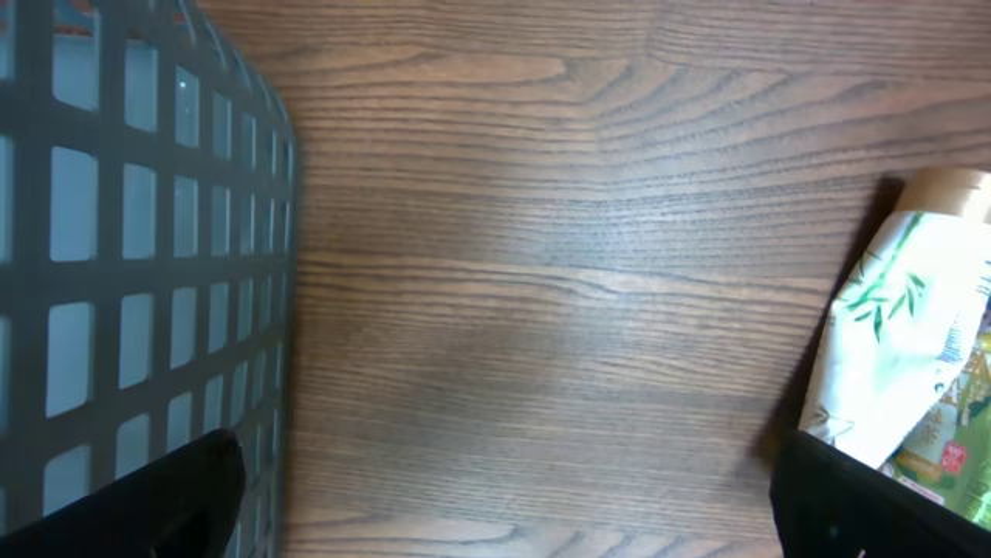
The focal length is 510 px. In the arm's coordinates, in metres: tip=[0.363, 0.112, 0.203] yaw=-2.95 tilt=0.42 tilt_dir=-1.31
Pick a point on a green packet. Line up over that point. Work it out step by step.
Green packet: pixel (940, 459)
Going straight down, the gripper lands at: (506, 324)
Error right in the image ~ 0.236 m
Error up in the image ~ -0.065 m
Image right, in the arm's axes = (cos(yaw), sin(yaw)) = (cos(-2.95), sin(-2.95)) = (-0.982, -0.190)
Image up, in the arm's axes = (-sin(yaw), cos(yaw)) = (0.190, -0.982)
Move = error right * image right + error up * image up = 0.236 * (-0.982, -0.190) + (-0.065) * (0.190, -0.982) = (-0.244, 0.019) m
Goal = tip + move = (0.363, 0.112) + (-0.244, 0.019) = (0.119, 0.131) m
Length of the move = sqrt((-0.244)**2 + 0.019**2) = 0.245 m
Lined up before moving (within 0.02 m)? 0.245 >= 0.02, so no
